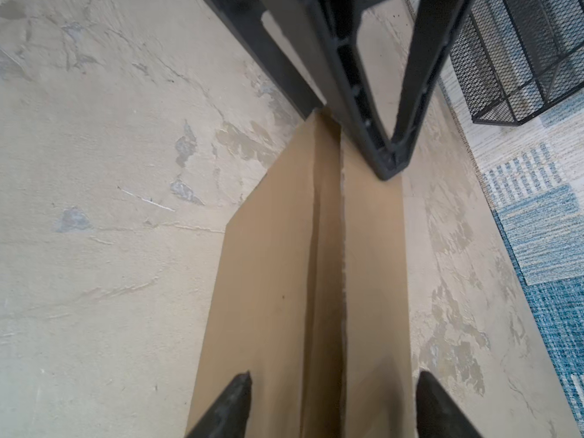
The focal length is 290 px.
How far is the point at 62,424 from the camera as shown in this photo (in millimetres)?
182

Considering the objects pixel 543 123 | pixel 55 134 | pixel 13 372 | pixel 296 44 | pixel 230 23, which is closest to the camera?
pixel 296 44

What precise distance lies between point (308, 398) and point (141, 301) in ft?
0.544

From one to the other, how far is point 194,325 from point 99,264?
0.237ft

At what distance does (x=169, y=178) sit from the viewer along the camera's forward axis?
0.252m

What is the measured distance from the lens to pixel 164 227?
0.238 m

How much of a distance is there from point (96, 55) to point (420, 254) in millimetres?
363

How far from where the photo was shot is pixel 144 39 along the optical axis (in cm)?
28.4

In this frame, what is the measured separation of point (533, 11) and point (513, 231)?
31.7cm

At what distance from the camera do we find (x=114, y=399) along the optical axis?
194 mm

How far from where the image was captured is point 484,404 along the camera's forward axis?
1.027ft

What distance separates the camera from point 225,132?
28.7 cm

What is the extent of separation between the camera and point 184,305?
0.226 meters

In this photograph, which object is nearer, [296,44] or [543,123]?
[296,44]

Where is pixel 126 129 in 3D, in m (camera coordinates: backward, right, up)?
(-0.251, -0.126, 0.065)

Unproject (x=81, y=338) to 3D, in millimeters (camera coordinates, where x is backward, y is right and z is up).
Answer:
(-198, -126, -68)

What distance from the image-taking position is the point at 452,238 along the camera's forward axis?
38.3 centimetres

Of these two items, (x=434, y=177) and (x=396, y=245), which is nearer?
(x=396, y=245)

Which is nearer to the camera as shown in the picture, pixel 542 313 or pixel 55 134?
pixel 55 134

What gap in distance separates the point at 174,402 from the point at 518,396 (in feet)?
1.341

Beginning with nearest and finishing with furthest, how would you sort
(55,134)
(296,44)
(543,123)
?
(296,44) < (55,134) < (543,123)

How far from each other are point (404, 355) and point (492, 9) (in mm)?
582

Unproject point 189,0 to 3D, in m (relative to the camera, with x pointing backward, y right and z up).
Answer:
(-0.320, -0.100, 0.207)
